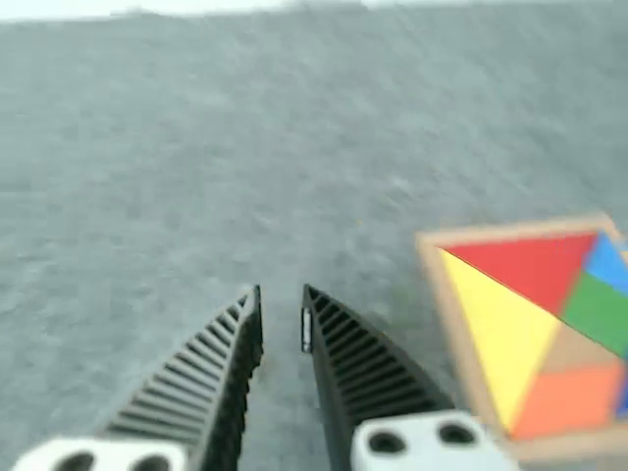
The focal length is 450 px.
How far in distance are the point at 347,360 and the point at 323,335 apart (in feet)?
0.04

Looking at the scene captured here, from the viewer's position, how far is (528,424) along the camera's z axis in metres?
0.20

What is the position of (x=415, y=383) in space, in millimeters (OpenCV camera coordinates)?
(22, 31, 89)

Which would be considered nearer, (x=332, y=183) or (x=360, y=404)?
(x=360, y=404)

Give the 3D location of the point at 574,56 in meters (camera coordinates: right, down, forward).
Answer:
(0.204, -0.131, 0.336)

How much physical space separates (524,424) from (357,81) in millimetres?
234

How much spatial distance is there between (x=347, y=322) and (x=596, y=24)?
0.38m

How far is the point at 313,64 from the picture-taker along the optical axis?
32.3cm

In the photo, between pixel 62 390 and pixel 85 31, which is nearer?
pixel 62 390

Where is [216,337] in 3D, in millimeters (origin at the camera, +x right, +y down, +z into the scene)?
(-20, 24, 102)

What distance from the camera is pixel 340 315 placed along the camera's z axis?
113mm

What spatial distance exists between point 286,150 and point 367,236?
3.16 inches

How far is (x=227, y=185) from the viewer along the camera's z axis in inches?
10.59

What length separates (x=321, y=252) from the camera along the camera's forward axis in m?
0.25

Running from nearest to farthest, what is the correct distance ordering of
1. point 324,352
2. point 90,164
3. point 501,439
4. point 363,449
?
1. point 363,449
2. point 324,352
3. point 501,439
4. point 90,164

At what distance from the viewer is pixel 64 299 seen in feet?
0.73

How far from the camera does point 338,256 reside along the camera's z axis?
0.25m

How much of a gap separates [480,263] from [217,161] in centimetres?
16.7

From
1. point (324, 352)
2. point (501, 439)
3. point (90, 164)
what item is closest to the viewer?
point (324, 352)

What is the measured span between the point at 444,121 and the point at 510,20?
4.92 inches

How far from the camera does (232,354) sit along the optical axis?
0.312 ft

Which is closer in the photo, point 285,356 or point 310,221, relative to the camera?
point 285,356

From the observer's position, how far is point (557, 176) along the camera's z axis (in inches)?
11.04
